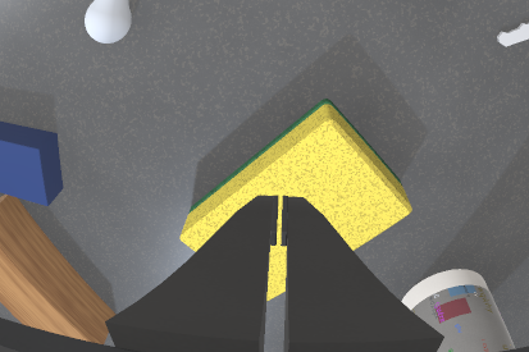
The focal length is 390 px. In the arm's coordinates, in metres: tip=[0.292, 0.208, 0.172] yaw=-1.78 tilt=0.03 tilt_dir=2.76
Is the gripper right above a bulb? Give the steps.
Bulb: at (110, 7)
Spot straight below the gripper: (286, 91)
Gap right in the picture ≈ -0.075 m
Gap up in the picture ≈ 0.042 m
Picture right, in the arm's axes = (cos(yaw), sin(yaw)) = (cos(-1.78), sin(-1.78)) = (-0.208, -0.978)
Picture up, in the arm's axes = (-sin(yaw), cos(yaw)) = (0.978, -0.208)
Move = gap right × picture right + gap up × picture up = -0.075 × (-0.208, -0.978) + 0.042 × (0.978, -0.208) = (0.057, 0.065) m
Goal = tip + move = (0.292, 0.208) + (0.057, 0.065) = (0.349, 0.273) m
Distance to move = √(0.057² + 0.065²) = 0.086 m
Lined up (within 0.02 m)? 0.086 ≥ 0.02, so no
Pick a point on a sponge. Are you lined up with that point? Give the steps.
Sponge: at (313, 174)
Spot straight below the gripper: (286, 91)
Gap right in the picture ≈ 0.013 m
Gap up in the picture ≈ -0.028 m
Picture right, in the arm's axes = (cos(yaw), sin(yaw)) = (cos(-1.78), sin(-1.78)) = (-0.208, -0.978)
Picture up, in the arm's axes = (-sin(yaw), cos(yaw)) = (0.978, -0.208)
Move = gap right × picture right + gap up × picture up = 0.013 × (-0.208, -0.978) + (-0.028) × (0.978, -0.208) = (-0.030, -0.007) m
Goal = tip + move = (0.292, 0.208) + (-0.030, -0.007) = (0.262, 0.201) m
Distance to move = √((-0.030)² + (-0.007)²) = 0.031 m
Lined up (within 0.02 m)? 0.031 ≥ 0.02, so no
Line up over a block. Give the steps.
Block: at (23, 161)
Spot straight below the gripper: (286, 91)
Gap right in the picture ≈ -0.141 m
Gap up in the picture ≈ -0.036 m
Picture right, in the arm's axes = (cos(yaw), sin(yaw)) = (cos(-1.78), sin(-1.78)) = (-0.208, -0.978)
Picture up, in the arm's axes = (-sin(yaw), cos(yaw)) = (0.978, -0.208)
Move = gap right × picture right + gap up × picture up = -0.141 × (-0.208, -0.978) + (-0.036) × (0.978, -0.208) = (-0.006, 0.145) m
Goal = tip + move = (0.292, 0.208) + (-0.006, 0.145) = (0.286, 0.353) m
Distance to move = √((-0.006)² + 0.145²) = 0.145 m
Already lined up (within 0.02 m)? 0.145 ≥ 0.02, so no
